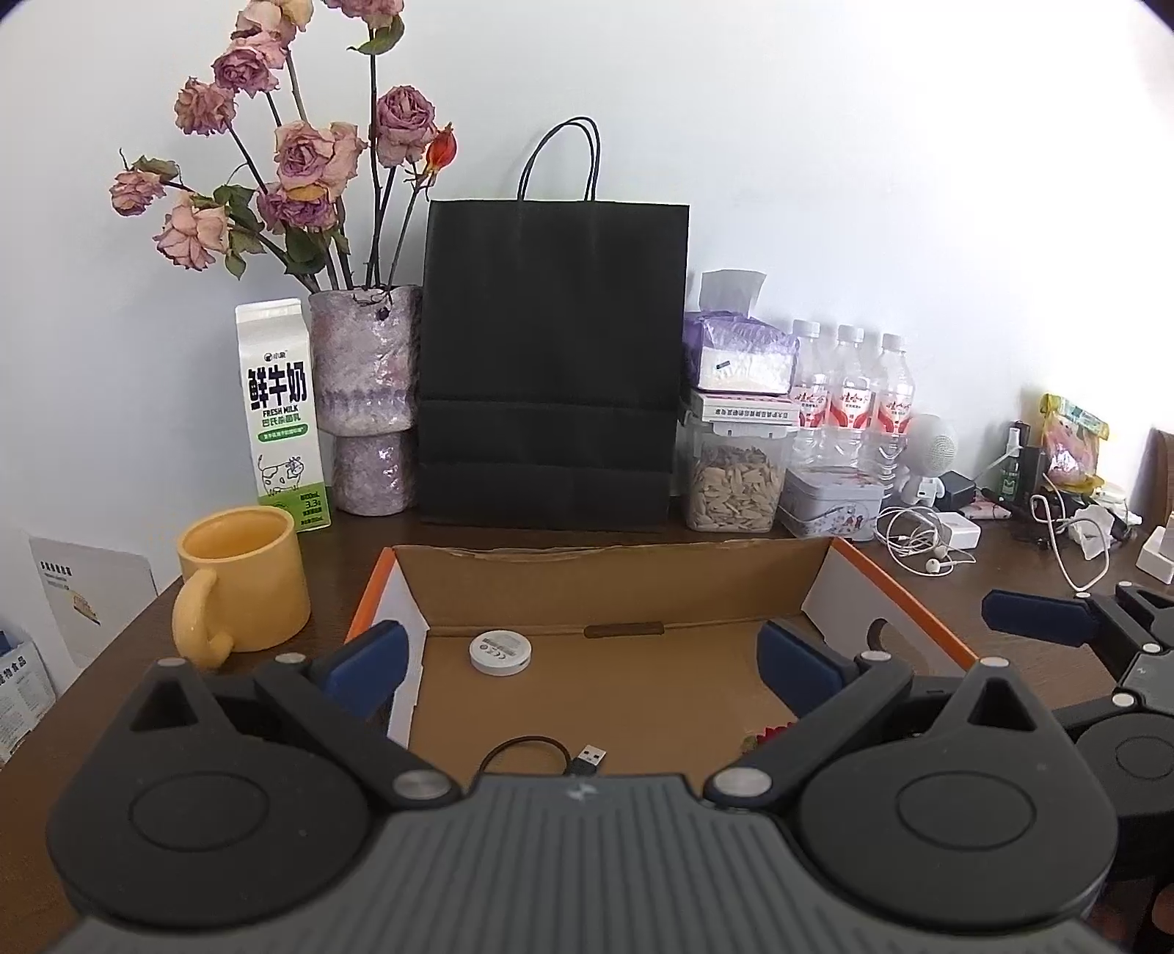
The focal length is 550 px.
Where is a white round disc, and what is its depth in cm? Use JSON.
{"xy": [501, 651], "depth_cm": 34.2}
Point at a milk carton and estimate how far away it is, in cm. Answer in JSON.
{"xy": [282, 415], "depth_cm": 46.3}
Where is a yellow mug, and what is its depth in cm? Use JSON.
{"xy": [241, 577], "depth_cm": 30.5}
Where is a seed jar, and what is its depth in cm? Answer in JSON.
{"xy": [733, 481], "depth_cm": 53.6}
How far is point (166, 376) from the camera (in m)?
0.599
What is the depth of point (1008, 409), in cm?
63.1
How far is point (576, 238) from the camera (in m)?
0.474
